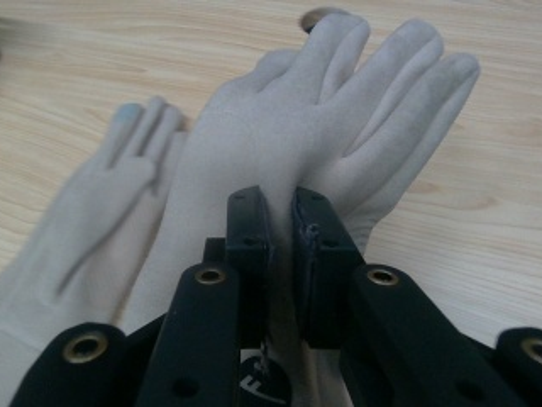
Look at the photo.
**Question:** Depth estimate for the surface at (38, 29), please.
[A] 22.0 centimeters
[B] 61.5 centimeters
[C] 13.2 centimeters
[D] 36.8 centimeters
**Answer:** D

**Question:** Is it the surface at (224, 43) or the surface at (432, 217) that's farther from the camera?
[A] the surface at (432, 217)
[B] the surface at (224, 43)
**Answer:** B

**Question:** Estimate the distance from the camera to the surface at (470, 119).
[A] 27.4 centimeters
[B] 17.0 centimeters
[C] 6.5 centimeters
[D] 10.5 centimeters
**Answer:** A

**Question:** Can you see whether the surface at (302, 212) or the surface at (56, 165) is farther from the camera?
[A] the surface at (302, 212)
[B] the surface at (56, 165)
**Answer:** B

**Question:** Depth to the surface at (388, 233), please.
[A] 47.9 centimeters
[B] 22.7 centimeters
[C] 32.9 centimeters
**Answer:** B

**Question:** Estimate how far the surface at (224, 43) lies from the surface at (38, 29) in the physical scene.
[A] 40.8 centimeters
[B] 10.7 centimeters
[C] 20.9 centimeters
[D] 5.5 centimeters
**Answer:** C

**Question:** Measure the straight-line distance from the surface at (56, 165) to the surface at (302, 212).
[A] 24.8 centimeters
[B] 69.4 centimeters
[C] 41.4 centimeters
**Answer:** A

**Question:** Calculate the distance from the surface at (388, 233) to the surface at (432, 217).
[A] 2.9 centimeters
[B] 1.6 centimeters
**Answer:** A

